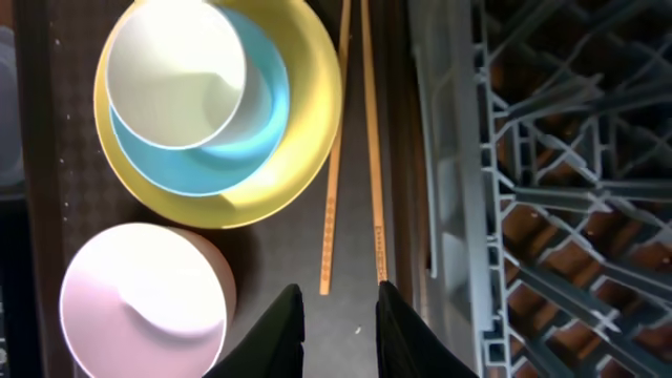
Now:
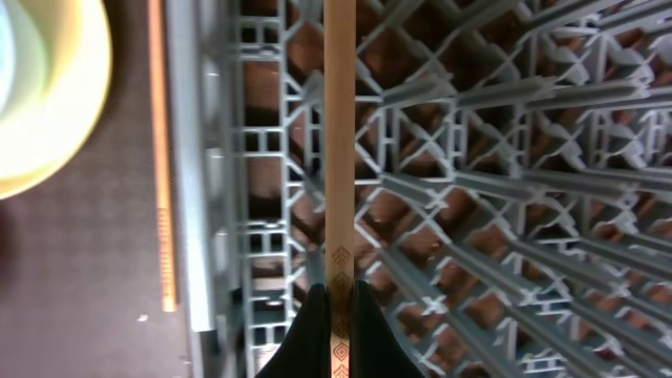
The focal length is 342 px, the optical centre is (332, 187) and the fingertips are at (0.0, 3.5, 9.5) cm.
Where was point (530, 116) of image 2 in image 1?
out of view
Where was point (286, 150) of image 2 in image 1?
[495, 164]
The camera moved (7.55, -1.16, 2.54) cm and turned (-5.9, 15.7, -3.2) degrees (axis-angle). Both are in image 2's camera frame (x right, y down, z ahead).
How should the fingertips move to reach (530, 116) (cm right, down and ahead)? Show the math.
Same point in image 1: out of view, so can't triangulate
Depth by eye ≈ 24.3 cm
Right of the camera = (x − centre x) × depth ÷ focal length = (530 − 332) × 24.3 ÷ 342 = 14.1 cm
Down from the camera = (y − centre y) × depth ÷ focal length = (116 − 187) × 24.3 ÷ 342 = -5.0 cm
Offset = (right, down, depth) − fingertips = (14.1, -5.0, 24.3) − (0.0, 3.5, 9.5) = (14.1, -8.5, 14.8) cm
Between the fingers? no
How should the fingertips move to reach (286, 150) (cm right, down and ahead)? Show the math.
Same point in image 1: (495, 164)
Lens distortion: small
With the camera's turn undone = (495, 164) rotated by (5.9, -15.7, 3.2) degrees = (394, 138)
Disparity in x = 394 − 286 = 108 px
Pixels from centre = 394 − 332 = 62 px
Depth = (focal length × move right − pixels from centre × move ahead) ÷ disparity = (342 × 7.55 − 62 × 2.54) ÷ 108 = (2582.1 − 157.48) ÷ 108 = 2424.62 ÷ 108 = 22.5 cm
Right of the camera = (x − centre x) × depth ÷ focal length = (286 − 332) × 22.5 ÷ 342 = -3.0 cm
Down from the camera = (y − centre y) × depth ÷ focal length = (150 − 187) × 22.5 ÷ 342 = -2.4 cm
Offset = (right, down, depth) − fingertips = (-3.0, -2.4, 22.5) − (0.0, 3.5, 9.5) = (-3.0, -5.9, 13.0) cm
Between the fingers? no
